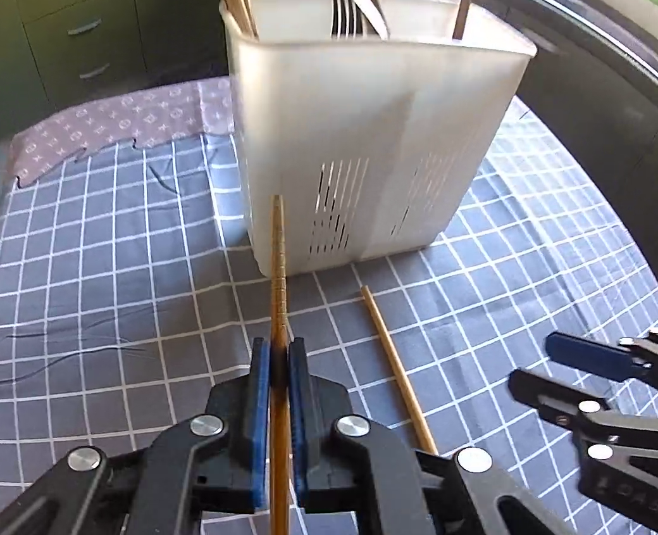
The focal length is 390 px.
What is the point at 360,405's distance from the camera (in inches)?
8.24

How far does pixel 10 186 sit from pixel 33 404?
21.4 cm

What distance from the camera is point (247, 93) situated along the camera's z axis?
0.13 meters

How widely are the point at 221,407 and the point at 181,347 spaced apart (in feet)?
0.46

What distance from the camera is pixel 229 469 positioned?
6.9 cm

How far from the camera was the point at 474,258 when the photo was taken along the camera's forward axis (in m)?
0.28

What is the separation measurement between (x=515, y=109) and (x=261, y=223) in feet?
1.29

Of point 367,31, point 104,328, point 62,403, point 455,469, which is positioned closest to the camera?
point 455,469

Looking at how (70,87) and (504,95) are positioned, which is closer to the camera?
(504,95)

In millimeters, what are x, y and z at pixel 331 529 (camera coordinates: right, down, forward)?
(6, 135, 169)

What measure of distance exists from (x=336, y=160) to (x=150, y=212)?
0.16m

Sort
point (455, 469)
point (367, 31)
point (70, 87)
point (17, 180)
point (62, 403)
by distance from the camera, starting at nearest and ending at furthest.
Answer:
point (455, 469), point (367, 31), point (62, 403), point (17, 180), point (70, 87)

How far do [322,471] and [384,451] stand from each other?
1.3 cm

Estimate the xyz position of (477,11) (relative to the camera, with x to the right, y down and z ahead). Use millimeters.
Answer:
(89, -141, 173)

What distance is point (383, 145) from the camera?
172 mm

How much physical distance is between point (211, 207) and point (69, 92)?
1589mm

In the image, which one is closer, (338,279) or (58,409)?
(58,409)

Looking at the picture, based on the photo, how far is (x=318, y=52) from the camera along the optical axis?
0.394 feet

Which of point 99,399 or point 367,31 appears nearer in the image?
point 367,31

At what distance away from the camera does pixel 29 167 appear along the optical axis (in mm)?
277

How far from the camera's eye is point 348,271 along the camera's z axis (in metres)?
0.26

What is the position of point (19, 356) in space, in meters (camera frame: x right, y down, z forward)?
(-0.196, 0.060, 0.187)

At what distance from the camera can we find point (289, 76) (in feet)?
0.41
